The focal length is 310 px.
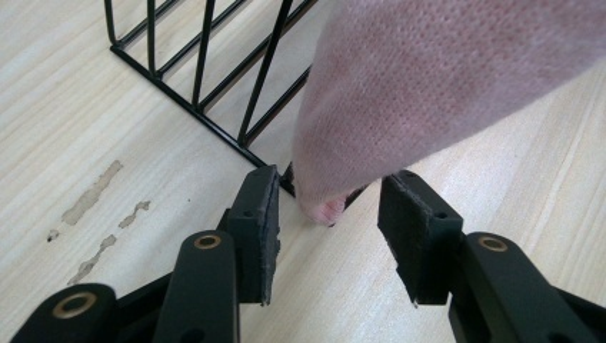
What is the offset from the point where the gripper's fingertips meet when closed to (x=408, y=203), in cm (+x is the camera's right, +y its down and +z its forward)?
(1.9, 0.1, -2.9)

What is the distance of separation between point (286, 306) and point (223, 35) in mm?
163

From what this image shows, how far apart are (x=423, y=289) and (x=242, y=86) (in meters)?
0.150

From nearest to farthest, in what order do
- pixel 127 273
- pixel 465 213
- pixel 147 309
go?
1. pixel 147 309
2. pixel 127 273
3. pixel 465 213

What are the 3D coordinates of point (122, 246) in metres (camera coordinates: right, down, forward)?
(-0.092, 0.038, 0.156)

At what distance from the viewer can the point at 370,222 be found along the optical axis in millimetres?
170

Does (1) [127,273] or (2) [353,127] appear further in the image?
(1) [127,273]

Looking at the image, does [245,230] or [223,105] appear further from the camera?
[223,105]

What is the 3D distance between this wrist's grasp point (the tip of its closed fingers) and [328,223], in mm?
45

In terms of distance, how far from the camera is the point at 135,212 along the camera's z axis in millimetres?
161

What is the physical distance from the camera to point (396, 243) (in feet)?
0.305

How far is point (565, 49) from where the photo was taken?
5.3 centimetres

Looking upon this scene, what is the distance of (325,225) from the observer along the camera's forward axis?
156 millimetres

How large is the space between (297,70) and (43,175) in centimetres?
15.1

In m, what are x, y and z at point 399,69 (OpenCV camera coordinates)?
(0.020, -0.022, 0.066)

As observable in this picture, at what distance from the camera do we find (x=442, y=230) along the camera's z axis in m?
0.073

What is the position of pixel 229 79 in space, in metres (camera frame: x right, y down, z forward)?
(-0.043, -0.054, 0.182)

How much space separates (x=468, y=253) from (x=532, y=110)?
7.06 inches

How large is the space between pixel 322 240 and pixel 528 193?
0.127 meters

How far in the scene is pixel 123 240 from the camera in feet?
0.515

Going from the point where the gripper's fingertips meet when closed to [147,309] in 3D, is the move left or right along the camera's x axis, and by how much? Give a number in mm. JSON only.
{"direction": "left", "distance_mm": 42}

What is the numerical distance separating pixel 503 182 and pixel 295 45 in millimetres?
152

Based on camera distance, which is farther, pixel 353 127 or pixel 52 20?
pixel 52 20

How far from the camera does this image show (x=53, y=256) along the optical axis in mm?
153

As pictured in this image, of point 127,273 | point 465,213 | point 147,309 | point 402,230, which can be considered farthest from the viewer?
point 465,213

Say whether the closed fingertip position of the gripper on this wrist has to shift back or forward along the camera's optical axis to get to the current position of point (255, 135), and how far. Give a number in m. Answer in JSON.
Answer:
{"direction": "forward", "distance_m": 0.062}

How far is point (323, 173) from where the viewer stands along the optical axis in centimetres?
10.0
